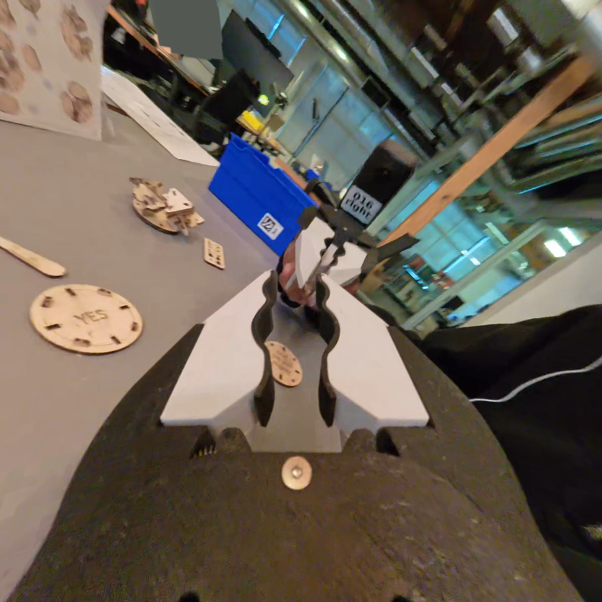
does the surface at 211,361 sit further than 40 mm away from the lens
yes
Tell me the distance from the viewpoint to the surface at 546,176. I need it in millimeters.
2750
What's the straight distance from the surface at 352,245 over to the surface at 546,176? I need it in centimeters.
384.9
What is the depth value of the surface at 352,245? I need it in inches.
9.7
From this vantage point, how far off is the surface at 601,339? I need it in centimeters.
25.8
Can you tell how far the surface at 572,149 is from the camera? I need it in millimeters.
2409
